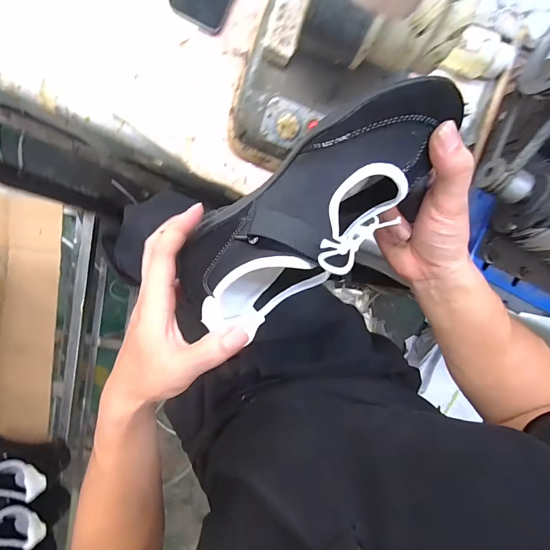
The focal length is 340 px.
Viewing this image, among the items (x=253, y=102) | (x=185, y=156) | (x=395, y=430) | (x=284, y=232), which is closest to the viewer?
(x=284, y=232)

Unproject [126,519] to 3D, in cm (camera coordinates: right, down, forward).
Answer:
(-13.7, 22.4, 29.0)

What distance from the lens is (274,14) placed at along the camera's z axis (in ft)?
1.219

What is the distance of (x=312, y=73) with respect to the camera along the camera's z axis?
15.54 inches

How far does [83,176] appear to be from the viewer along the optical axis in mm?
1062

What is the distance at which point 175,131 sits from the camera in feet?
1.454

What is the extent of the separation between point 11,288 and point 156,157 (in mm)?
436

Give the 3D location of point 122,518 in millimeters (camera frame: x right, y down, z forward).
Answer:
(-140, 221, 288)

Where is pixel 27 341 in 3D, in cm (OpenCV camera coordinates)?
(-50.8, 13.7, 65.9)

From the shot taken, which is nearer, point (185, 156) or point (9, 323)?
point (185, 156)

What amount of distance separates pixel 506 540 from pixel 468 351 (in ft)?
0.614

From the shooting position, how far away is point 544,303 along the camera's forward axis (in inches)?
16.64

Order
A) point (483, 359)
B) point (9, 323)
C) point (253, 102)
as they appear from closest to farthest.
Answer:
1. point (483, 359)
2. point (253, 102)
3. point (9, 323)

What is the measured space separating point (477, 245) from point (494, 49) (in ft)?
0.799

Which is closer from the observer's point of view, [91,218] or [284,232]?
[284,232]

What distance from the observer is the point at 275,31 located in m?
0.370

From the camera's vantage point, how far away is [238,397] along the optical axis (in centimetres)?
47.5

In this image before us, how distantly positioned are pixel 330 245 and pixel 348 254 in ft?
0.051

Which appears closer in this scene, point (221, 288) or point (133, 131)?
point (221, 288)

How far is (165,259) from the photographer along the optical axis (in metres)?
0.254

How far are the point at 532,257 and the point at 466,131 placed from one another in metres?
0.192

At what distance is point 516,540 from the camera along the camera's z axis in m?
0.184

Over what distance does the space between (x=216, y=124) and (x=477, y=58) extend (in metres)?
0.335
